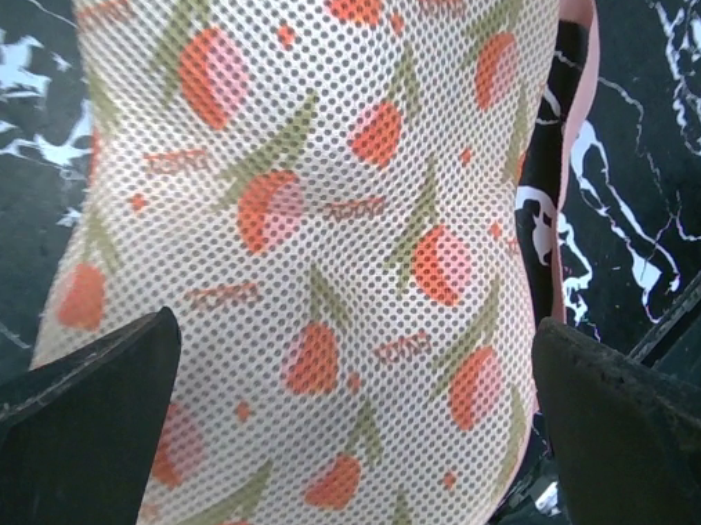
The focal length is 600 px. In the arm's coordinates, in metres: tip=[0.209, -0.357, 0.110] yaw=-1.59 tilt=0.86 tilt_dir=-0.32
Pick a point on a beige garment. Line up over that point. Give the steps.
Beige garment: pixel (315, 53)
Spot straight below the gripper: (308, 305)
Error right in the picture ≈ 0.003 m
Error up in the picture ≈ 0.078 m
Picture right, in the arm's axes = (cos(yaw), sin(yaw)) = (cos(-1.59), sin(-1.59)) = (-0.019, -1.000)
Picture up, in the arm's axes = (-sin(yaw), cos(yaw)) = (1.000, -0.019)
Move = error right * picture right + error up * picture up = 0.003 * (-0.019, -1.000) + 0.078 * (1.000, -0.019) = (0.078, -0.004) m
Target = tip + move = (0.209, -0.357) + (0.078, -0.004) = (0.287, -0.361) m
Length of the move = sqrt(0.078^2 + (-0.004)^2) = 0.078 m
Lined up to begin with (within 0.02 m)? 0.078 >= 0.02, so no
